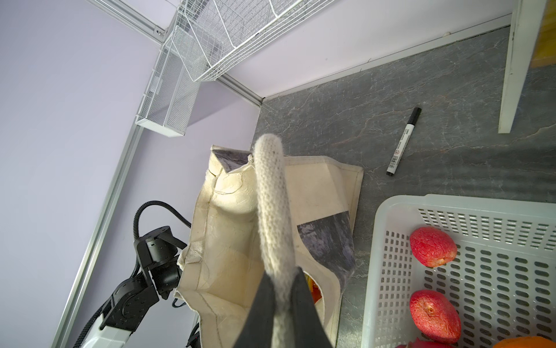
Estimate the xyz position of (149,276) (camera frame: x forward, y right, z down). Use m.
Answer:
(0.386, -0.262, 0.203)

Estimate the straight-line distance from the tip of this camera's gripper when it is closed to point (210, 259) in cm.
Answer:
26.7

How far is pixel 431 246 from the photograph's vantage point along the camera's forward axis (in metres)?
0.276

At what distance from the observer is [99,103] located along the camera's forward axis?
55.8cm

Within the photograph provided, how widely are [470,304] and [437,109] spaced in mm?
300

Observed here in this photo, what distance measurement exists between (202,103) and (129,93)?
224mm

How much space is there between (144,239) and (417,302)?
0.498 m

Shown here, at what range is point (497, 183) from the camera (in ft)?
0.949

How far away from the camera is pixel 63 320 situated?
0.516 meters

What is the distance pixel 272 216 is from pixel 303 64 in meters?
0.611

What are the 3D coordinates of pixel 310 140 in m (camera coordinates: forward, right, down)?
(0.588, 0.087, -0.076)

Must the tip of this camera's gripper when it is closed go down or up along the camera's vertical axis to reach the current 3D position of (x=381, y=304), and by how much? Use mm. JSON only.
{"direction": "down", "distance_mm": 133}

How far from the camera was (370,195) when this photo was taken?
0.418 m

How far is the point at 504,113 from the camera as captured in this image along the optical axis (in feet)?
0.990

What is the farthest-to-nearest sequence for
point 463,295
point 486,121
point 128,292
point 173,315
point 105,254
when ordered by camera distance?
1. point 173,315
2. point 105,254
3. point 128,292
4. point 486,121
5. point 463,295

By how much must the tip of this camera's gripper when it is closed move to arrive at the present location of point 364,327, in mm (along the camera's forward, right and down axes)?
(174, 116, 157)

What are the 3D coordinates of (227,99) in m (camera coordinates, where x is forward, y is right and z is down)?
(0.813, -0.224, -0.264)

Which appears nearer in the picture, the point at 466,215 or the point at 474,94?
the point at 466,215

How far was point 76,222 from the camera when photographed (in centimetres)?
53.6

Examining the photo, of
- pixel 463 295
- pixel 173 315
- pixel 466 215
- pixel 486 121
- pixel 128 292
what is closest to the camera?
pixel 466 215

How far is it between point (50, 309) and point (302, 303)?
0.812 meters

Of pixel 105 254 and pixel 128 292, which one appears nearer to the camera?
pixel 128 292

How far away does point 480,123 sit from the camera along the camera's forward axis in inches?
12.62

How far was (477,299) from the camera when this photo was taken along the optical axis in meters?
0.269

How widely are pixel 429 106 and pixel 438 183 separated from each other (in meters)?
0.145

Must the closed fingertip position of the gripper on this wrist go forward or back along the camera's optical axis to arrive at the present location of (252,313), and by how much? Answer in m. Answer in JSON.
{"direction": "back", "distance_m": 0.029}
